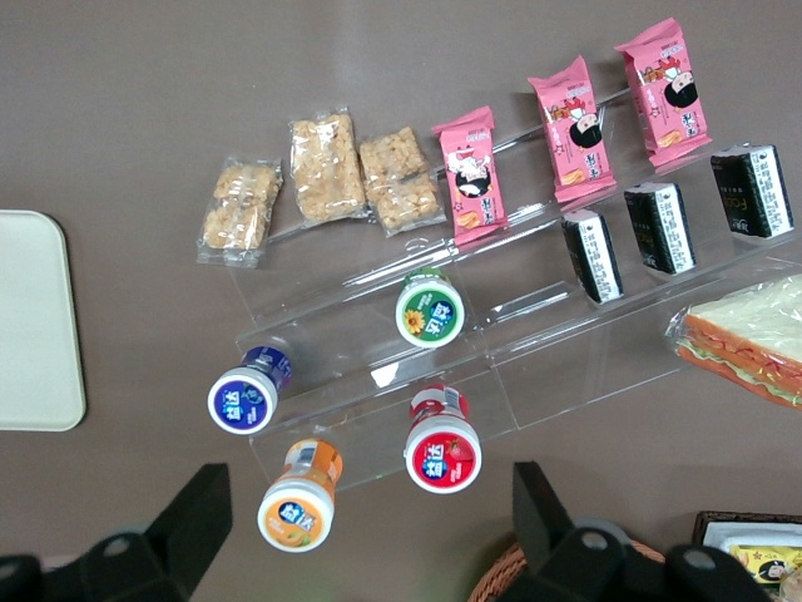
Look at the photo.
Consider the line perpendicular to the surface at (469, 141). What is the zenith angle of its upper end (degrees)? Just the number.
4
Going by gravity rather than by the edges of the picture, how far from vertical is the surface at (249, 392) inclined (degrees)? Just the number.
86
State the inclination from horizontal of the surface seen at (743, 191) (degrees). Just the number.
90
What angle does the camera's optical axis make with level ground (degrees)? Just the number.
78
